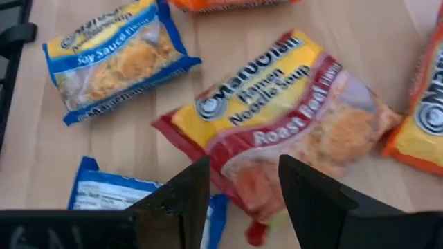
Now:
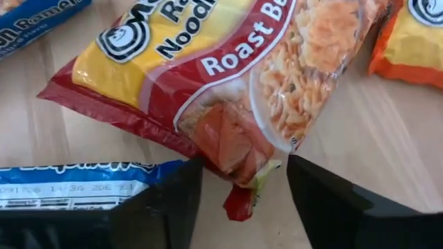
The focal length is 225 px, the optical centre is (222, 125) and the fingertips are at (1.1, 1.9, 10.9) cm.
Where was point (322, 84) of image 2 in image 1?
[332, 166]
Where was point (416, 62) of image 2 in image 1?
[419, 156]
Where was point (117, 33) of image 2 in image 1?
[206, 102]
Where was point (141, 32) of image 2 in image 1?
[222, 105]
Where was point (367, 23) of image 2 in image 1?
[378, 130]
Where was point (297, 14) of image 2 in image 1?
[325, 116]
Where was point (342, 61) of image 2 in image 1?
[351, 153]
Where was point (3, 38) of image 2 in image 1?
[134, 92]
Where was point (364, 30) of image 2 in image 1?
[374, 134]
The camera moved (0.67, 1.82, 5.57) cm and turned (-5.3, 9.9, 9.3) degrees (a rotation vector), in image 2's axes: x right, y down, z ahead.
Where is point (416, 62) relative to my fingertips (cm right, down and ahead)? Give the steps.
Match in image 1: (419, 156)
Lens distortion: small
Corrected for the turn = (419, 156) rotated by (5.3, -9.9, -9.3) degrees = (359, 107)
Shift in x = 359 - 416 = -57 px
Pixels from centre = 359 - 222 = 137 px
Depth = (focal length · move right - pixels from centre · move ahead) / shift = (225 · 0.67 - 137 · 5.57) / (-57) = (150.75 - 763.09) / (-57) = -612.34 / (-57) = 10.7 cm
Right of the camera = (x - centre x) · depth / focal length = (416 - 222) · 10.7 / 225 = 9.2 cm
Down from the camera = (y - centre y) · depth / focal length = (62 - 125) · 10.7 / 225 = -3.0 cm
From the fingertips = (right, down, depth) - fingertips = (9.2, -3.0, 10.7) - (1.1, 1.9, 10.9) = (8.1, -4.9, -0.2) cm
If I closed now, would that point be between the fingertips? no
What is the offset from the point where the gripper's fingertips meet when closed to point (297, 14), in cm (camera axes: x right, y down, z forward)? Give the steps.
Match in image 1: (325, 116)
Lens distortion: small
Corrected for the turn = (325, 116) rotated by (5.3, -9.9, -9.3) degrees = (278, 83)
Shift in y = 83 - 14 = 69 px
Pixels from centre = 83 - 125 = -42 px
Depth = (focal length · move down - pixels from centre · move ahead) / shift = (225 · 1.82 - (-42) · 5.57) / 69 = (409.5 - (-233.94)) / 69 = 643.44 / 69 = 9.3 cm
Right of the camera = (x - centre x) · depth / focal length = (297 - 222) · 9.3 / 225 = 3.1 cm
Down from the camera = (y - centre y) · depth / focal length = (14 - 125) · 9.3 / 225 = -4.6 cm
From the fingertips = (right, down, depth) - fingertips = (3.1, -4.6, 9.3) - (1.1, 1.9, 10.9) = (2.0, -6.5, -1.6) cm
If I closed now, would that point be between the fingertips? no
